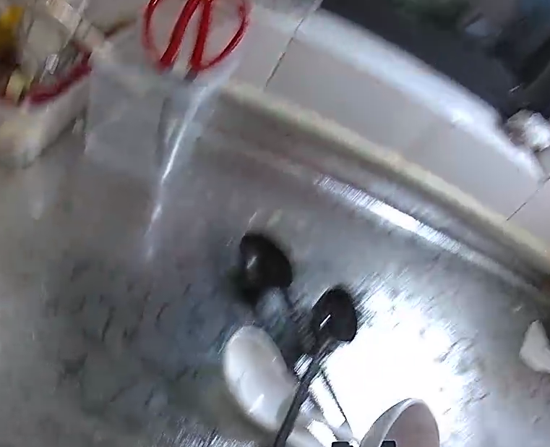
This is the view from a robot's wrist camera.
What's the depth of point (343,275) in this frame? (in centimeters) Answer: ~36.6 centimeters
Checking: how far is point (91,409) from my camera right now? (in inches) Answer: ~8.6 inches
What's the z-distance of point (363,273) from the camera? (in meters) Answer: ~0.378 meters
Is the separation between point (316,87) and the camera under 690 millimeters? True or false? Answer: True
